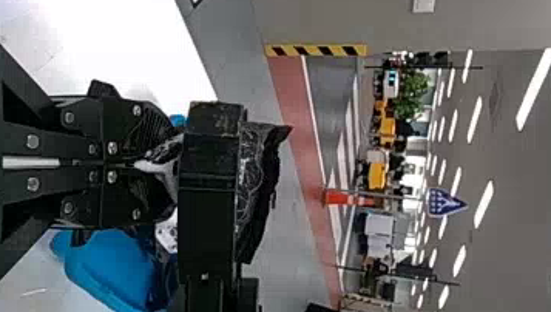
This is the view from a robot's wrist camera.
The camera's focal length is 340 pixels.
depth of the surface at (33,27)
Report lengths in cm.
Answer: 34.5
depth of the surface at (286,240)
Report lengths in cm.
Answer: 372.6
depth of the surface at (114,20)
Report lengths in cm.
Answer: 43.9
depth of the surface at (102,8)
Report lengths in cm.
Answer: 42.0
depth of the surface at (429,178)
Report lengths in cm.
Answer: 727.1
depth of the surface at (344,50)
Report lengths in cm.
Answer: 249.0
